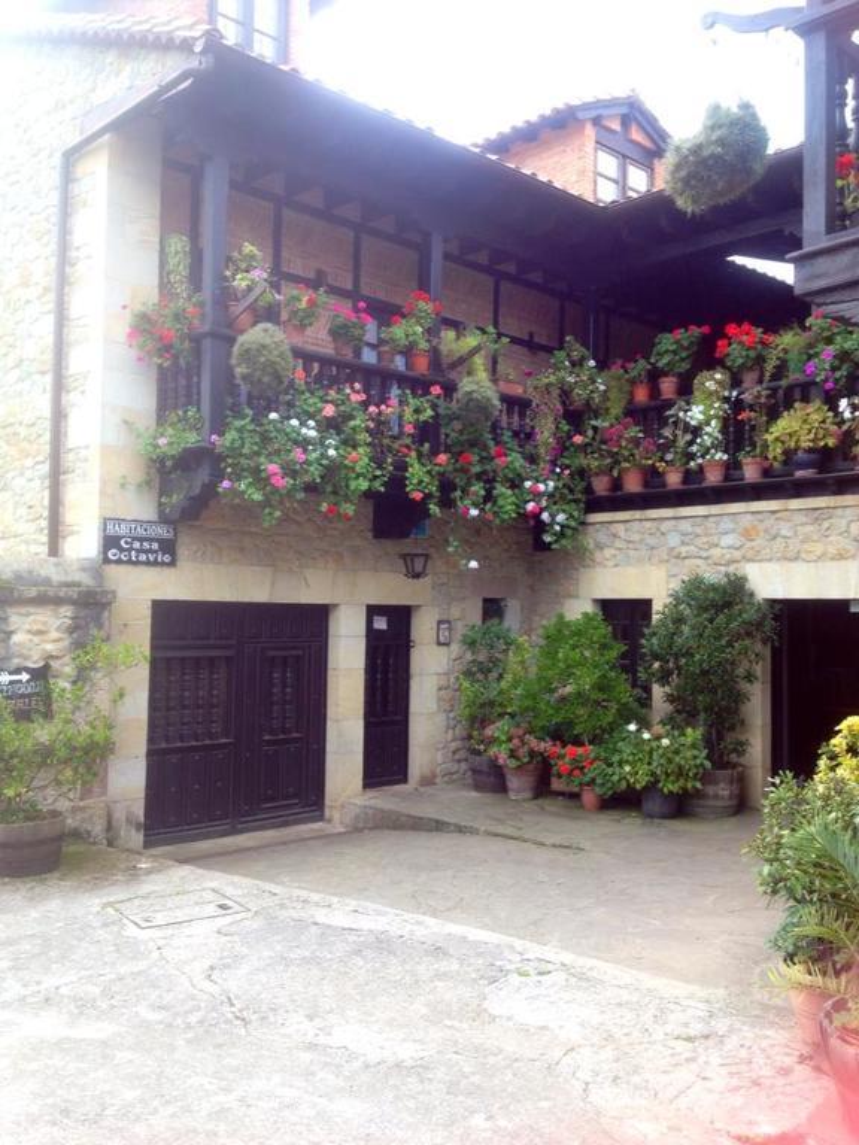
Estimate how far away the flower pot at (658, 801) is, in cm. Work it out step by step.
Opposite edges: (640, 803), (680, 803)
Physical size ≈ 35.3 cm
Size in the image = 680 - 640 = 40 px
Focal length ≈ 1050 px
Distance = focal length · physical size / size in the image = 1050 · 35.3 / 40 = 926.6 cm
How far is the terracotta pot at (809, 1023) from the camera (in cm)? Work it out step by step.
Opposite edges: (818, 987), (803, 1049)
Physical size ≈ 25.3 cm
Size in the image = √((818 - 803)² + (1049 - 987)²) = 64 px
Distance = focal length · physical size / size in the image = 1050 · 25.3 / 64 = 415.1 cm
